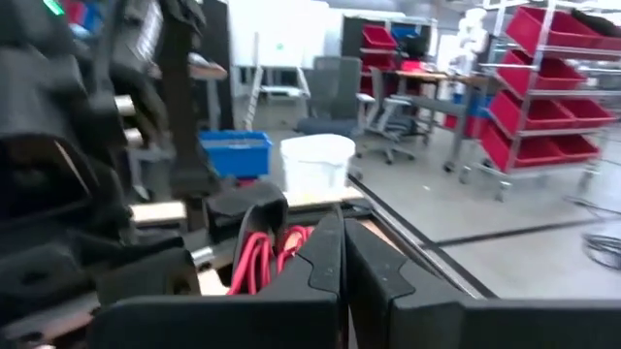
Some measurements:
how much deeper in the frame is the point at (468,101) than the point at (506,144)
~1.4 ft.
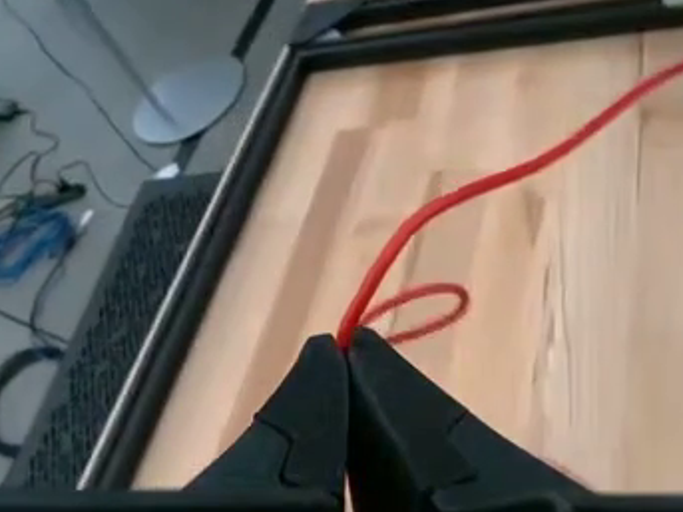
how much deeper in the frame is the point at (218,68) than the point at (682,254)
~5.4 ft.
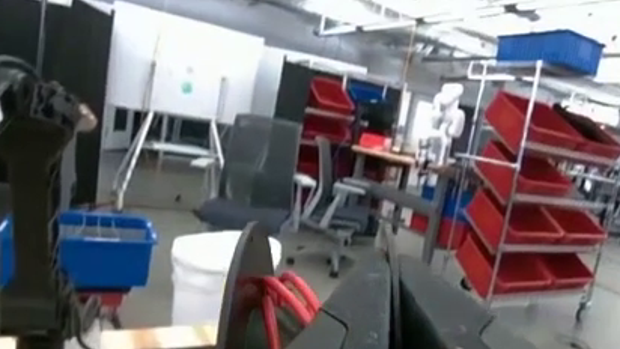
how much deeper in the frame is the point at (358,66) than the point at (142,187)
~2.6 ft.
